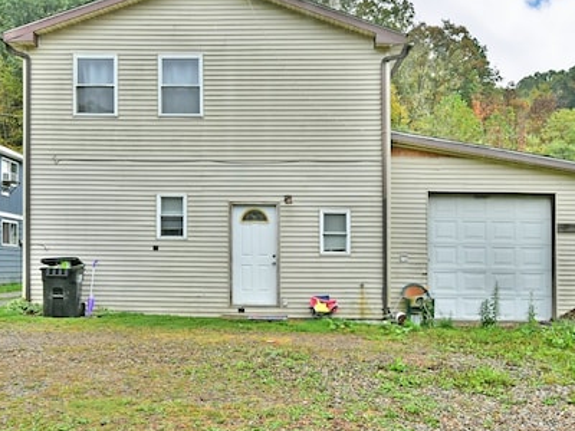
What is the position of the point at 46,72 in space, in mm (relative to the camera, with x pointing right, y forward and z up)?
(-4491, 10415, 2664)

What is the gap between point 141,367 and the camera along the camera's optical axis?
6012 mm

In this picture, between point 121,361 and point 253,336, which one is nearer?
point 121,361

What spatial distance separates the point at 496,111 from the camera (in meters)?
36.4

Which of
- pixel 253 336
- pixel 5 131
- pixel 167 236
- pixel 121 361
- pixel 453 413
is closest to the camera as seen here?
pixel 453 413

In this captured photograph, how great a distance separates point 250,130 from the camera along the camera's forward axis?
1040cm

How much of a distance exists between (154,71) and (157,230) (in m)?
2.97

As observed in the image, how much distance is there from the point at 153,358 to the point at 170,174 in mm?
4628

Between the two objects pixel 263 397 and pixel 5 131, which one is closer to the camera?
pixel 263 397

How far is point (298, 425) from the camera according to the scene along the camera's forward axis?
13.4 ft

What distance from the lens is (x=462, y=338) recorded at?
28.0 feet

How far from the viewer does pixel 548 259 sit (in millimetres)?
10687

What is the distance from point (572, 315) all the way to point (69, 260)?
9246 mm

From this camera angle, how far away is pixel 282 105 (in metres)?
10.4

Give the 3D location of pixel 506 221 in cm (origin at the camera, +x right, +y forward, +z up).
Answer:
(413, 1068, -12)

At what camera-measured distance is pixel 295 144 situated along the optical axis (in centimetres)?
1039

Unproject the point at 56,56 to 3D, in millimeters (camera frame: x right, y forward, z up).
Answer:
(-4301, 10416, 2956)

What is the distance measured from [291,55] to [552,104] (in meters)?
34.5

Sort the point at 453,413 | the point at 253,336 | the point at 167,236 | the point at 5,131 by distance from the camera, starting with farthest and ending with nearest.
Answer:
the point at 5,131 > the point at 167,236 > the point at 253,336 > the point at 453,413

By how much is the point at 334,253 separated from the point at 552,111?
33.9 m

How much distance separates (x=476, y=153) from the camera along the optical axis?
10463mm

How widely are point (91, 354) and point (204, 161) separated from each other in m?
4.64

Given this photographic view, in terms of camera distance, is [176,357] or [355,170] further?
[355,170]
